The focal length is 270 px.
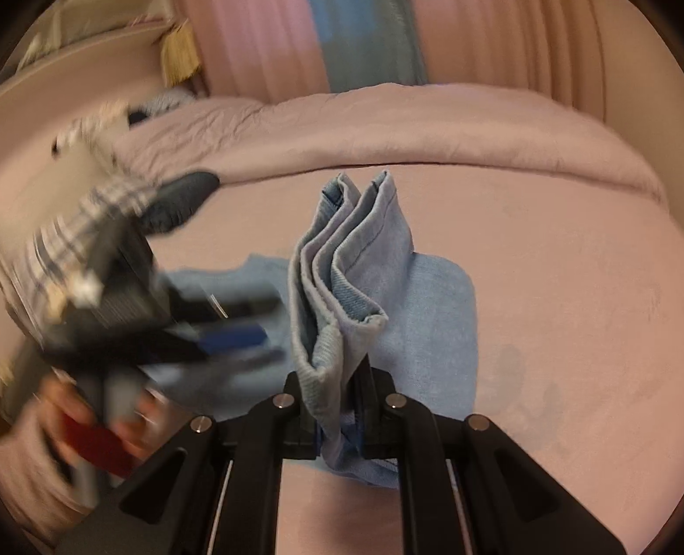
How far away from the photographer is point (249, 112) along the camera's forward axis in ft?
3.503

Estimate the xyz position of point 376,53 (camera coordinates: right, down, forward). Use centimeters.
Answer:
(15.7, -104.2, 92.8)

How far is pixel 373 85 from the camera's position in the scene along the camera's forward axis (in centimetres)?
105.1

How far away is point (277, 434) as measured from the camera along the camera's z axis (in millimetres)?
65

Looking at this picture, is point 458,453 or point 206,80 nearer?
point 458,453

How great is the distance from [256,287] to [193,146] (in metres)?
0.888

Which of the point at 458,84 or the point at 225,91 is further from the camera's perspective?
the point at 225,91

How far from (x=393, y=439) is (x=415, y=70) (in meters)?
1.304

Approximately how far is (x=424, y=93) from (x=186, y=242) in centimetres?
97.4

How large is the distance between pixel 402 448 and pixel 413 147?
58.3 cm

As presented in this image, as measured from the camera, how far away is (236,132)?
0.969 meters

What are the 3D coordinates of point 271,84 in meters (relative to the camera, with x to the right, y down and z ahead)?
(-0.386, -1.069, 1.181)

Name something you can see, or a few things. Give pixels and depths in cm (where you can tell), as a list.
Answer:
- rolled pink duvet [383,126]: 56.5 cm
- jeans [348,275]
- dark rolled garment [178,205]: 57.2 cm
- plaid pillow [90,214]

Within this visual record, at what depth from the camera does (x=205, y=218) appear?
1.932 ft

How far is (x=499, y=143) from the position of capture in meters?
0.449

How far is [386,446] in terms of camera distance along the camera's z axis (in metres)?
0.066

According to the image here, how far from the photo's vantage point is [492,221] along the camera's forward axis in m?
0.360

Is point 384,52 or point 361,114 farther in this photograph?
point 384,52
